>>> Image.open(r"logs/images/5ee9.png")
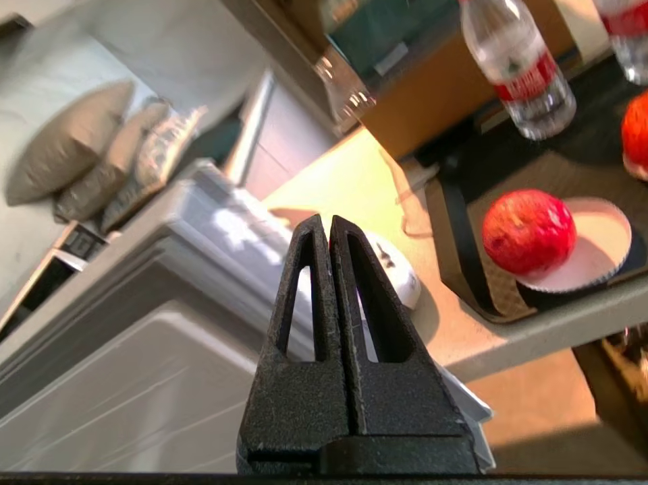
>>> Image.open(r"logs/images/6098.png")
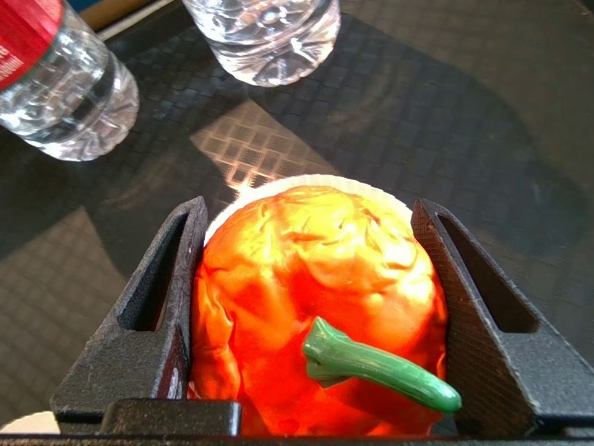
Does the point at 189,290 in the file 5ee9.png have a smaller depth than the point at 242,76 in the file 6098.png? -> no
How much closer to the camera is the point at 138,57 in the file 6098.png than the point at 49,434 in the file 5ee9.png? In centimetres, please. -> 10.1 centimeters
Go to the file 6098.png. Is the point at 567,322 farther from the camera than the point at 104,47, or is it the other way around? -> the point at 104,47
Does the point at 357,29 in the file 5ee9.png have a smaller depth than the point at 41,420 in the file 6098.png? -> no
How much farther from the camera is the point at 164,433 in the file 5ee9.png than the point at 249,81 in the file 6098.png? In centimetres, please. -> 12.7 centimeters
